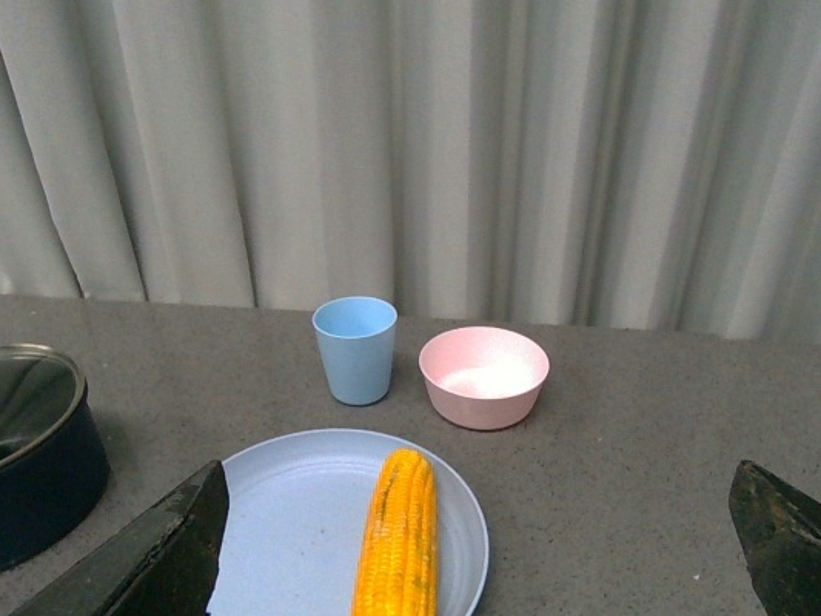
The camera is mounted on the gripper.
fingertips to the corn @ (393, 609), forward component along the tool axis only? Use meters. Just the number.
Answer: 0.14
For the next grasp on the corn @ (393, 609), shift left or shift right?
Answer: left
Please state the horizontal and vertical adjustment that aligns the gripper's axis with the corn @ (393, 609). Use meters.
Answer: 0.02 to the left, 0.23 down
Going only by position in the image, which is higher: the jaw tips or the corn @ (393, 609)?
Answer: the jaw tips
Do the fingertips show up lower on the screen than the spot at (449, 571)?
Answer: no
